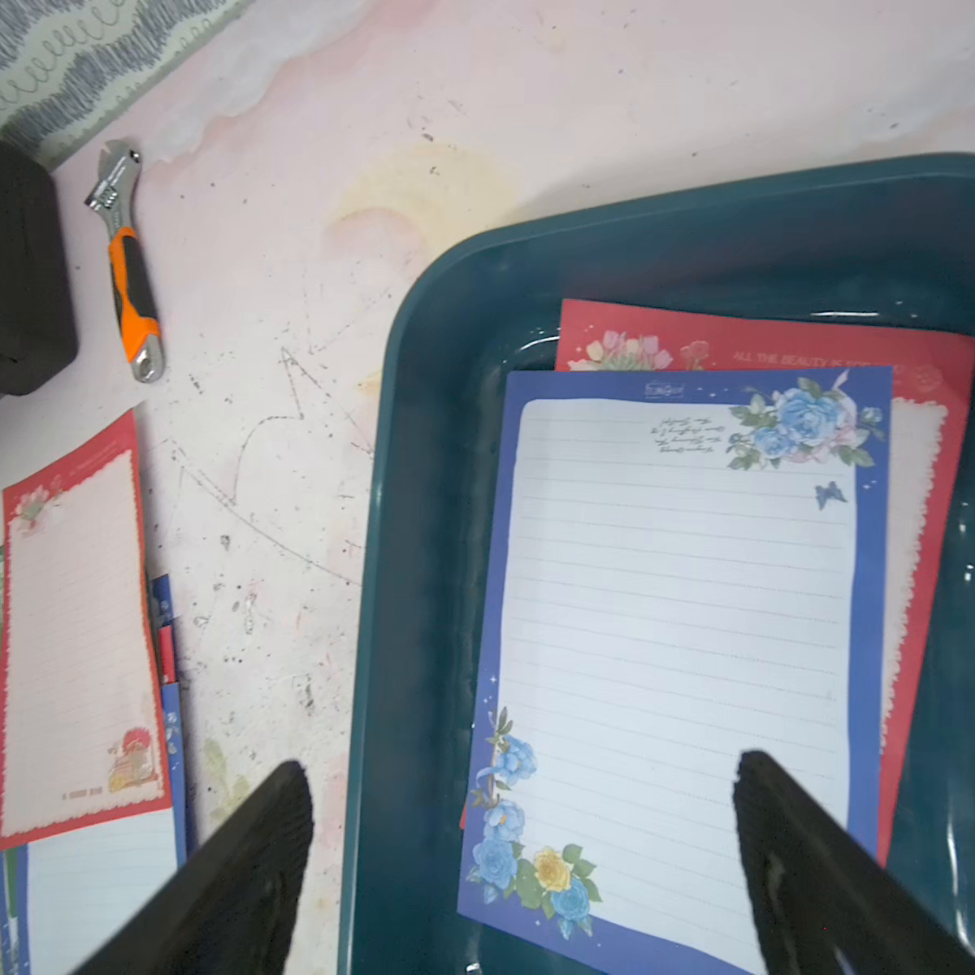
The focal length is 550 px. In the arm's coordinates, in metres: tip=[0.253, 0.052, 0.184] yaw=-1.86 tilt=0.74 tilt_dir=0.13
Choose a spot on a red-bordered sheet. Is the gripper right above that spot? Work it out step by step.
Red-bordered sheet: at (81, 756)
Where the gripper would land: (647, 672)
Offset right in the picture ≈ -0.381 m
Offset up in the picture ≈ -0.071 m
Picture right, in the arm's axes = (cos(yaw), sin(yaw)) = (cos(-1.86), sin(-1.86)) = (-0.285, -0.958)
Picture up, in the arm's axes = (-sin(yaw), cos(yaw)) = (0.958, -0.285)
Move = offset right × picture right + offset up × picture up = -0.381 × (-0.285, -0.958) + (-0.071) × (0.958, -0.285) = (0.041, 0.385) m
Target = tip + move = (0.253, 0.052) + (0.041, 0.385) = (0.294, 0.437) m
Distance to move = √(0.041² + 0.385²) = 0.387 m
Lined up (within 0.02 m)? 0.387 ≥ 0.02, so no
